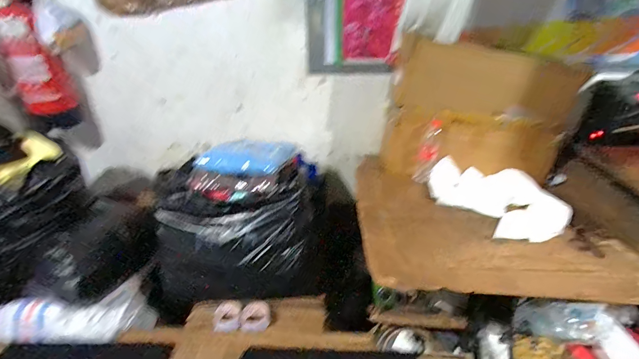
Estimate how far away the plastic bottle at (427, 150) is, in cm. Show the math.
Edges: (438, 119), (419, 182)
True size: about 24.3 cm
Size in pixels = sqrt((438 - 419)^2 + (182 - 119)^2) = 66 px
Focal length: about 340 px
Depth = focal length * true size / size in pixels = 340 * 24.3 / 66 = 125.2 cm
